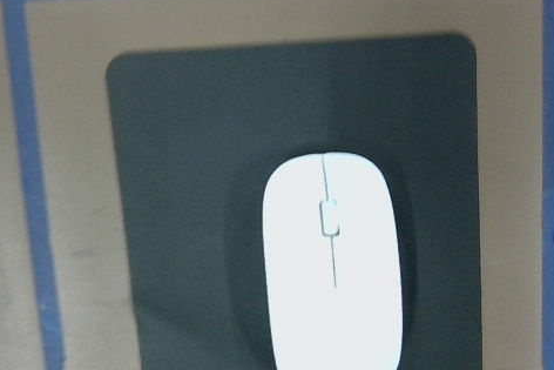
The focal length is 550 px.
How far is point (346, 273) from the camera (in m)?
0.233
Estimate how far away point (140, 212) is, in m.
0.250
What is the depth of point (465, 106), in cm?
25.0
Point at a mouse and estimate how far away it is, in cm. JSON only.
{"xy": [331, 250], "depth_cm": 23.2}
